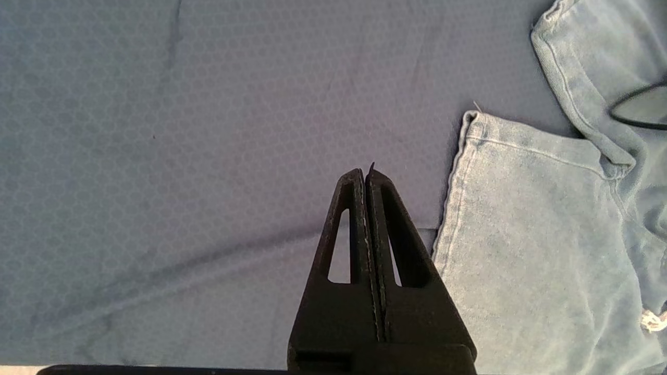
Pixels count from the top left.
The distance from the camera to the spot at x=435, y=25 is 27 centimetres.
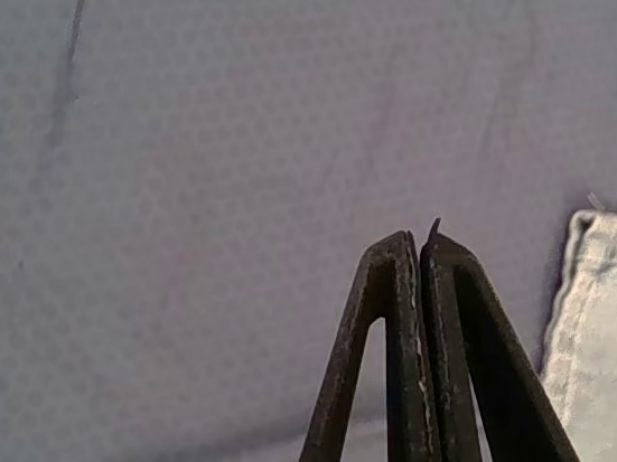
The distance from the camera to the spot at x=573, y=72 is 34 centimetres.
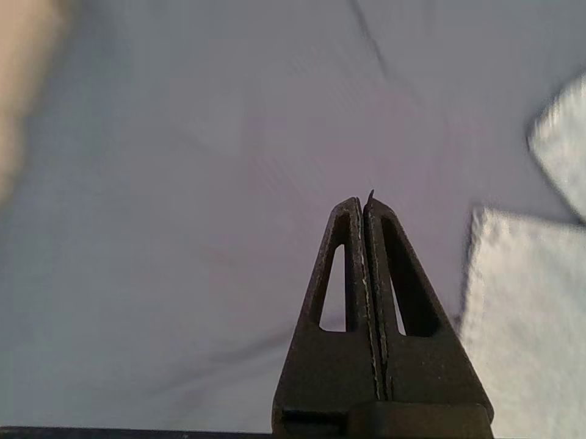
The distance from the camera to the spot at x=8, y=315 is 31 centimetres.
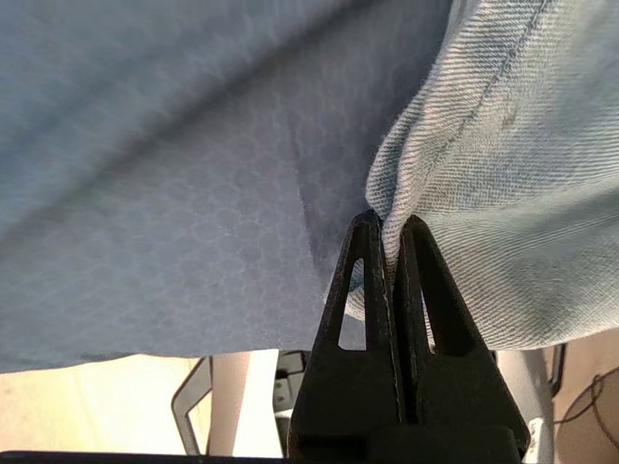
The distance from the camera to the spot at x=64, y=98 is 11 centimetres.
